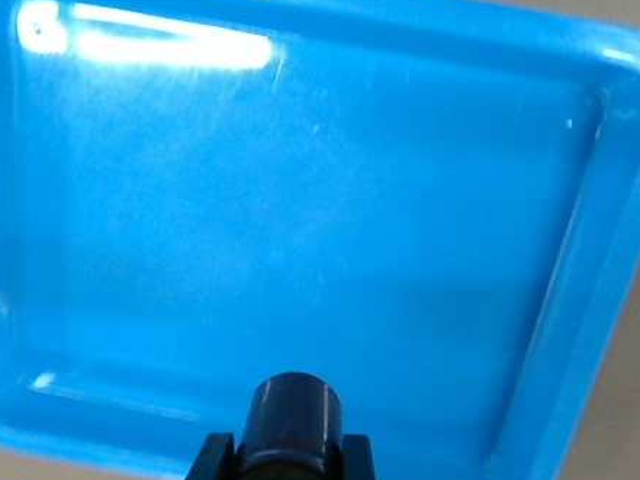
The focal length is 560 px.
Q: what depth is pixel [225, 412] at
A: 32.7 centimeters.
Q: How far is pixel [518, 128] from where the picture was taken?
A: 27.2 centimeters.
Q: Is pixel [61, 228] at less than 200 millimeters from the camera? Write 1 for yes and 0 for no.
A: 0
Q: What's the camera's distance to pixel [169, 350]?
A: 31.7 centimeters.
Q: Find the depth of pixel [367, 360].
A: 31.2 centimeters.
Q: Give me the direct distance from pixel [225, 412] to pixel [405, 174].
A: 17.2 centimeters.
